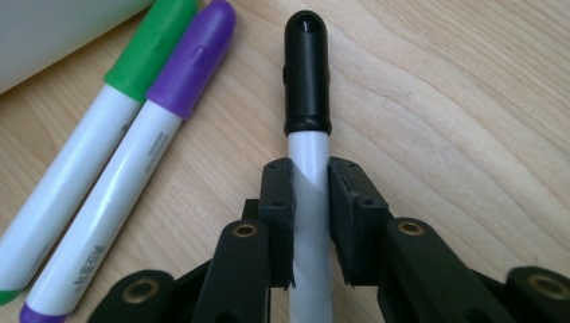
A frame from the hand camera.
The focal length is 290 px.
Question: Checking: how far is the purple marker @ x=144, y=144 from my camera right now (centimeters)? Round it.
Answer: 10 cm.

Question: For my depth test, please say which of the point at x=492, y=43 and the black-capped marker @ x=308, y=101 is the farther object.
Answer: The point at x=492, y=43.

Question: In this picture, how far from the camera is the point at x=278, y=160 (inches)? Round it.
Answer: 3 in.

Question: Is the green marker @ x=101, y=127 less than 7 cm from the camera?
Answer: Nope.

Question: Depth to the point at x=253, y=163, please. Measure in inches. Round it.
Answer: 4 in.

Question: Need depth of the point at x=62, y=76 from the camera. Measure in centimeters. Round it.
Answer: 12 cm.

